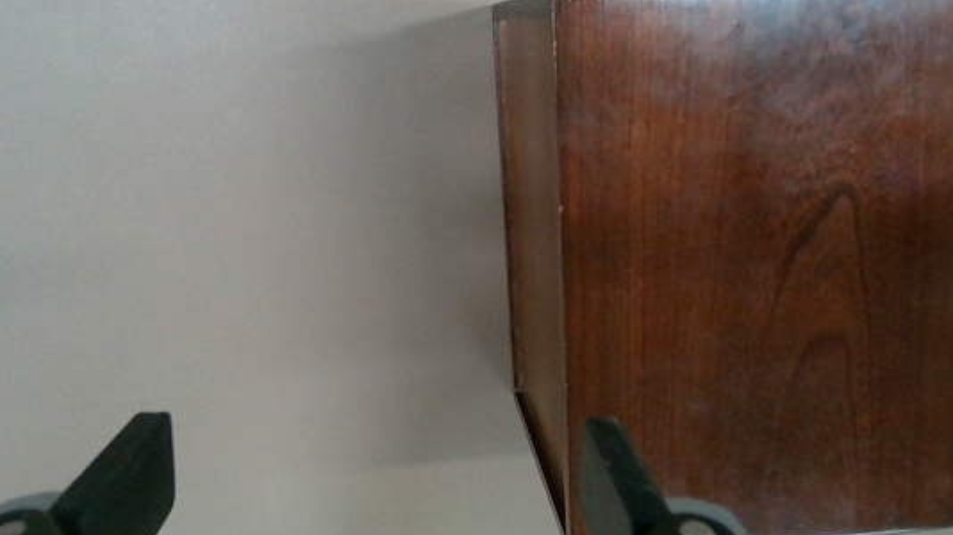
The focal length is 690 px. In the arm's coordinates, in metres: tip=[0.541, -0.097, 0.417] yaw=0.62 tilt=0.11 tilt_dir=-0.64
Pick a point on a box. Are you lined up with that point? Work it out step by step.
Box: pixel (754, 255)
Going straight down, the gripper lands at: (389, 167)
Error right in the image ≈ 0.205 m
Error up in the image ≈ -0.021 m
Image right, in the arm's axes = (cos(yaw), sin(yaw)) = (cos(0.62), sin(0.62)) = (0.814, 0.581)
Image up, in the arm's axes = (-sin(yaw), cos(yaw)) = (-0.581, 0.814)
Move = error right × image right + error up × image up = 0.205 × (0.814, 0.581) + (-0.021) × (-0.581, 0.814) = (0.179, 0.102) m
Target = tip + move = (0.541, -0.097) + (0.179, 0.102) = (0.720, 0.005) m
Distance to move = √(0.179² + 0.102²) = 0.206 m
Lined up (within 0.02 m)? 0.206 ≥ 0.02, so no
